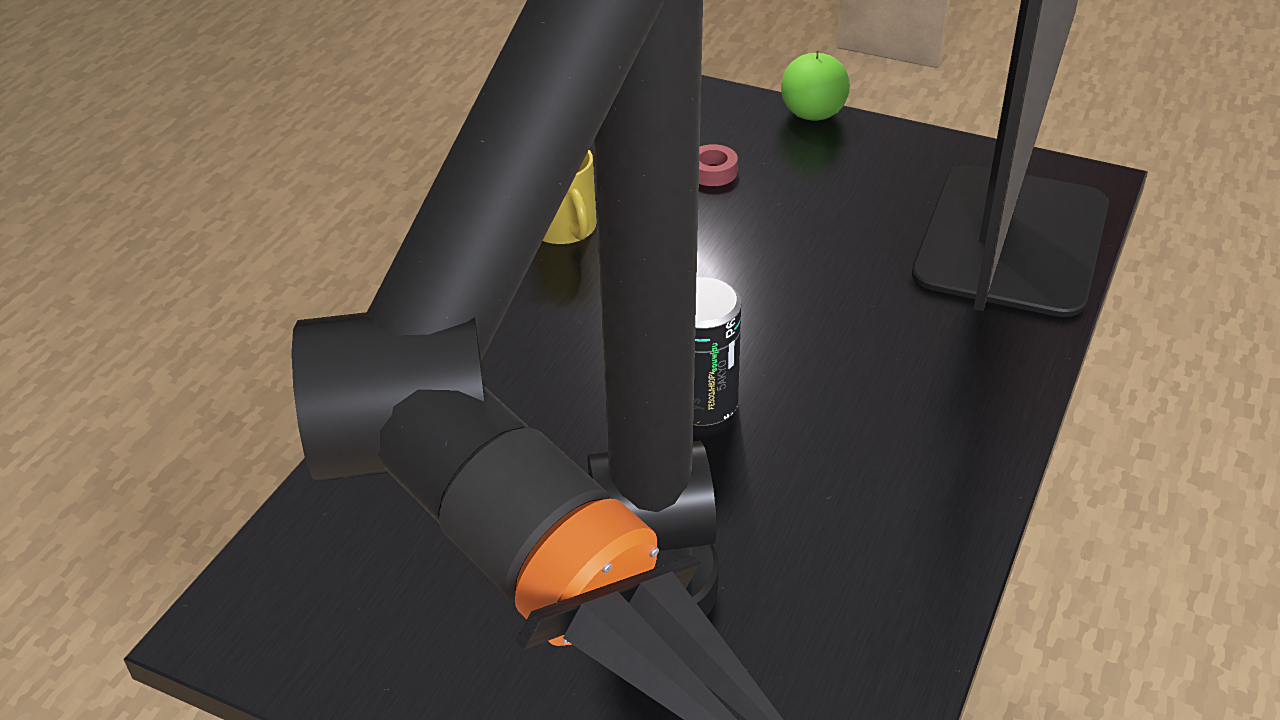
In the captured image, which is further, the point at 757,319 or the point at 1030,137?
the point at 757,319

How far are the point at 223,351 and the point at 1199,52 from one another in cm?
220.4

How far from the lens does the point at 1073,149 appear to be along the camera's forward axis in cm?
277.7

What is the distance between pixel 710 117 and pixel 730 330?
20.35 inches

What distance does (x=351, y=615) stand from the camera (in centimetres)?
106.0

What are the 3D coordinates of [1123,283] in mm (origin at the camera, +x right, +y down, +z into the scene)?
(872, -138, 2452)

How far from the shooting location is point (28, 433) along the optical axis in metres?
2.235

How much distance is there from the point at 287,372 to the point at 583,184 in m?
1.118

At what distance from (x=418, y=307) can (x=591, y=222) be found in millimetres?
803

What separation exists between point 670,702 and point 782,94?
1.119 metres

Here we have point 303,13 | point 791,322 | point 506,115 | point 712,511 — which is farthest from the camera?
point 303,13

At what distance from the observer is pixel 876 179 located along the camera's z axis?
1484mm

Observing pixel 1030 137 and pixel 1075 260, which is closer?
pixel 1030 137

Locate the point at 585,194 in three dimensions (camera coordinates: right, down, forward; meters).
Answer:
(-0.056, -0.169, 1.386)

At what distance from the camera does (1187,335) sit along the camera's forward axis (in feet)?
7.684

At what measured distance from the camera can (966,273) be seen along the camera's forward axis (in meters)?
1.342

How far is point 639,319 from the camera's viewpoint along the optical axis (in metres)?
0.825

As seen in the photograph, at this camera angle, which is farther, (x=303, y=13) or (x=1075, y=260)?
(x=303, y=13)

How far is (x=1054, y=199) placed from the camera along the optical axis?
4.695 feet

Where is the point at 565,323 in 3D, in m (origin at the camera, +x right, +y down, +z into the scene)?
(-0.072, -0.035, 1.316)

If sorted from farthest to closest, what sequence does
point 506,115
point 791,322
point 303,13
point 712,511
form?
point 303,13 > point 791,322 > point 712,511 > point 506,115

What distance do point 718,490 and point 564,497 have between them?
58.0 centimetres

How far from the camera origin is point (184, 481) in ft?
7.036
